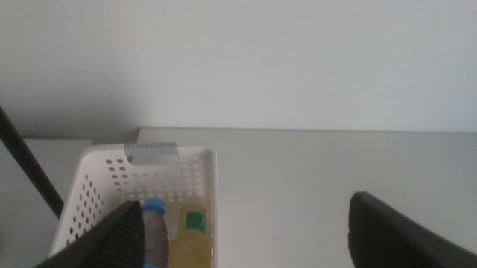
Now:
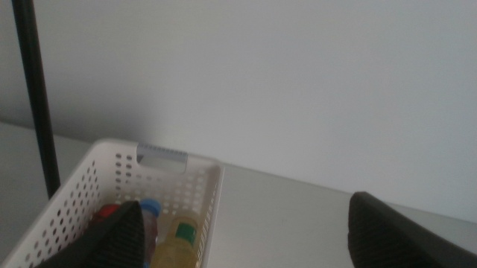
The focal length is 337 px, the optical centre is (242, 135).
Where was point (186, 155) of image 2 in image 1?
[175, 145]
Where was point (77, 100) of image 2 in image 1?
[53, 103]
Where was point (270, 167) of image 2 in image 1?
[265, 125]
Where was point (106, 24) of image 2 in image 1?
[54, 22]
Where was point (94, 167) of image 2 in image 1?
[88, 181]
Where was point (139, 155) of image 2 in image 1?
[129, 156]
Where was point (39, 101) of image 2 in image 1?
[9, 138]
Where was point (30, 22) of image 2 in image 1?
out of view
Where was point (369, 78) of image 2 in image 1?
[349, 18]
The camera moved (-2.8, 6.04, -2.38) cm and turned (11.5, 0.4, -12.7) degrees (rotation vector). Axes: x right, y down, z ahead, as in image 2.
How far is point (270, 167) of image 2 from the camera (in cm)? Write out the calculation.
In image 1: (265, 125)
Lens distortion: small
With the camera's turn undone = (265, 125) rotated by (-11.5, -0.4, 12.7) degrees = (257, 198)
Shift in y = 198 − 167 = 31 px
Pixels from centre = 198 − 135 = 63 px
Depth = (focal length × move down − pixels from centre × move ahead) ÷ shift = (337 × 6.04 − 63 × (-2.38)) ÷ 31 = (2035.48 − (-149.94)) ÷ 31 = 2185.42 ÷ 31 = 70.5 cm
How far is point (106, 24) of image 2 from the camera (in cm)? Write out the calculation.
In image 1: (54, 22)
Lens distortion: small
With the camera's turn undone = (54, 22) rotated by (-11.5, -0.4, 12.7) degrees = (82, 57)
Shift in y = 57 − 24 = 33 px
Pixels from centre = 57 − 135 = -78 px
Depth = (focal length × move down − pixels from centre × move ahead) ÷ shift = (337 × 6.04 − (-78) × (-2.38)) ÷ 33 = (2035.48 − 185.64) ÷ 33 = 1849.84 ÷ 33 = 56.1 cm
